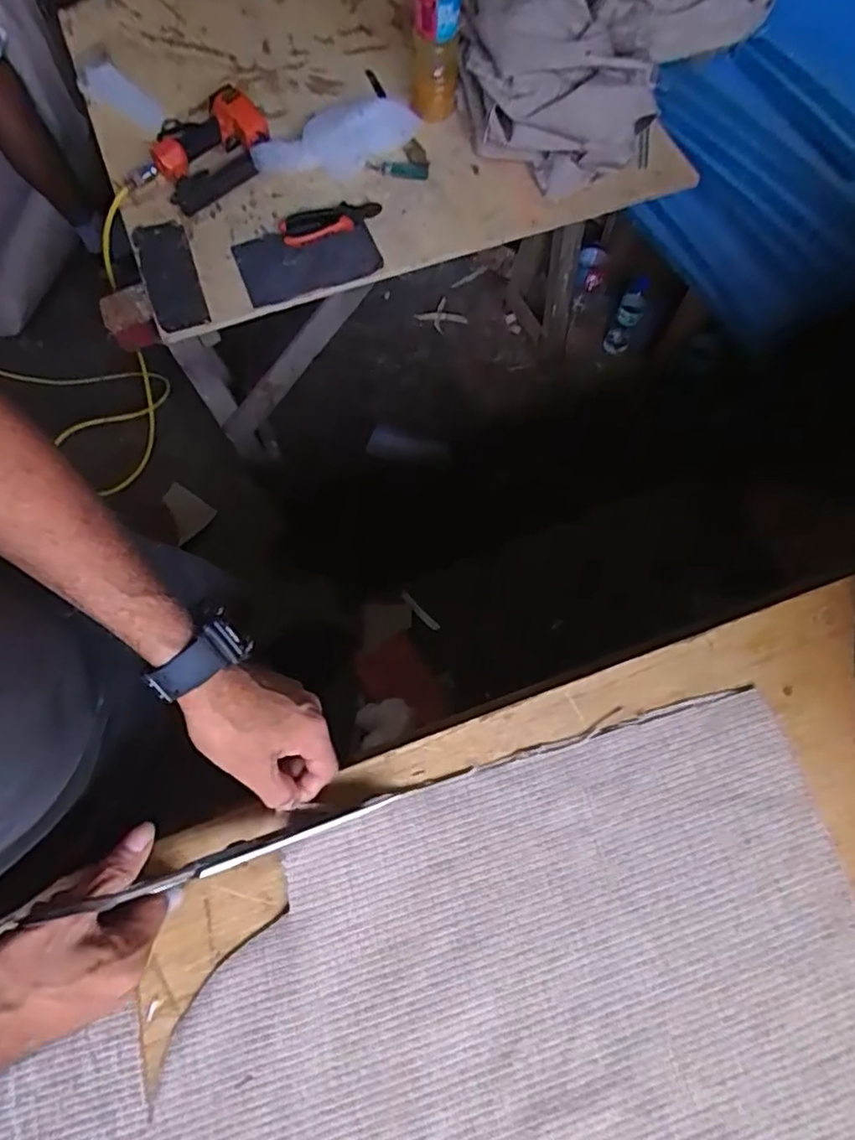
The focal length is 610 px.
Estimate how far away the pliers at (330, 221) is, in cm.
101.6
